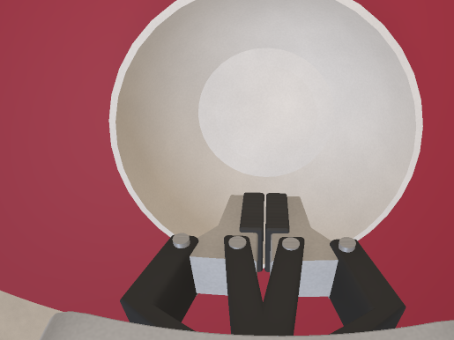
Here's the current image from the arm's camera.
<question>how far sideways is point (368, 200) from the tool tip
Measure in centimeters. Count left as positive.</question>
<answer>-4.7</answer>
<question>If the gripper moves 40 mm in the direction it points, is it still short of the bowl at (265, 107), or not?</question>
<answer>yes</answer>
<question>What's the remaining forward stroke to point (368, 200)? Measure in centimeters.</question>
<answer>2.9</answer>
